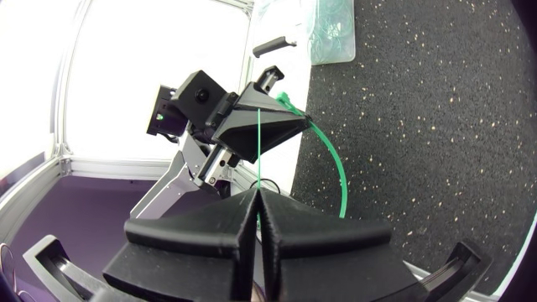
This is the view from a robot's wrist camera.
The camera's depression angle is 34°.
